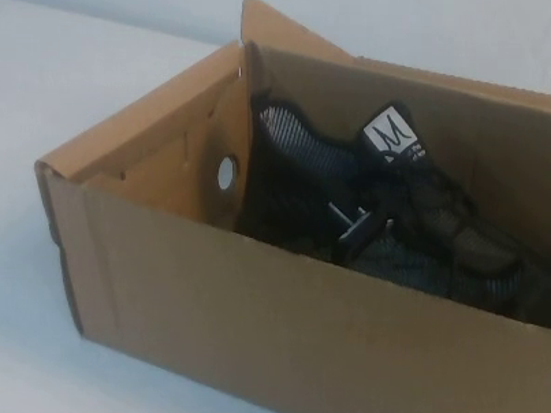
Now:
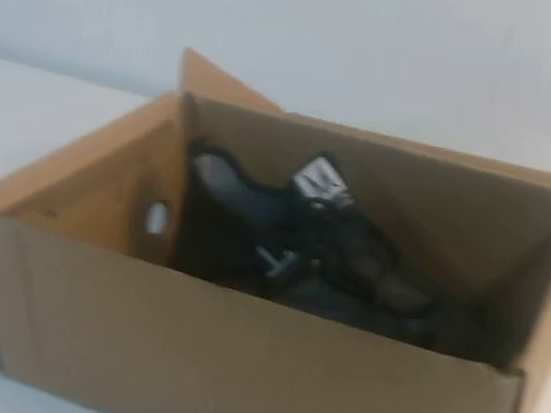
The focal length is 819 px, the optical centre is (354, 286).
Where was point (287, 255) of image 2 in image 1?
[359, 212]
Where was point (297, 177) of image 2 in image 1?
[366, 129]
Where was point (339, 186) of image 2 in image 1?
[410, 138]
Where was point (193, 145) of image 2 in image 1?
[258, 98]
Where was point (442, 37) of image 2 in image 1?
out of view
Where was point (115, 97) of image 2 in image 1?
[177, 47]
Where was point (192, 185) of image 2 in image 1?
[258, 140]
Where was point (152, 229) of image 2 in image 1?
[221, 185]
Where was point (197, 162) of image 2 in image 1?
[263, 116]
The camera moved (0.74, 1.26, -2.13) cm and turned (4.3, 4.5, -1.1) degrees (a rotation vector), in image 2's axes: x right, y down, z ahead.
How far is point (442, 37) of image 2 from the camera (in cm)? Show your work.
Same point in image 1: out of view, so can't triangulate
Depth: about 77.7 cm
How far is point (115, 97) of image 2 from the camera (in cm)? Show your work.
Same point in image 1: (177, 47)
Lens distortion: small
Without the rotation = (177, 47) rotated by (-4.3, -4.5, 1.1) degrees = (117, 104)
Parallax in y = 104 - 97 = 7 px, too small to triangulate
Depth: about 93.8 cm
